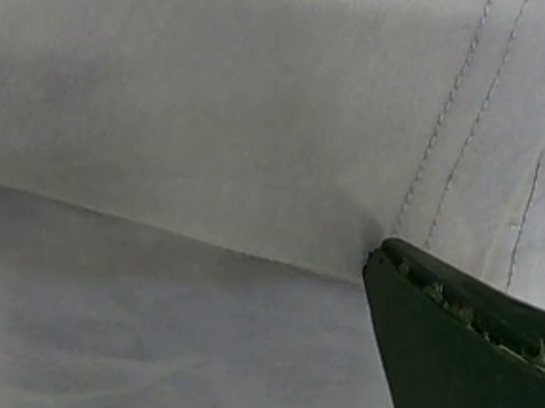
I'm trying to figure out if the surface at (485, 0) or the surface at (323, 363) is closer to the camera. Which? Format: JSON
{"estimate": "surface at (485, 0)"}
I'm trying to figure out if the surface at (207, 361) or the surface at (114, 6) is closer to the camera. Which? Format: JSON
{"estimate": "surface at (114, 6)"}
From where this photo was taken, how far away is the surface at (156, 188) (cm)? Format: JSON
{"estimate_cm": 15.2}
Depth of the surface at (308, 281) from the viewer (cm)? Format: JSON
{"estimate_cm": 16.3}
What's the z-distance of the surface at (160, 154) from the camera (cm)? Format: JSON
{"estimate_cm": 14.9}
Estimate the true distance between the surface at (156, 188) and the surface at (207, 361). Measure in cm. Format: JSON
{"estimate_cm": 4.1}
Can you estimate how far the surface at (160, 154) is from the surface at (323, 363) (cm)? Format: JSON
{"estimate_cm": 5.9}
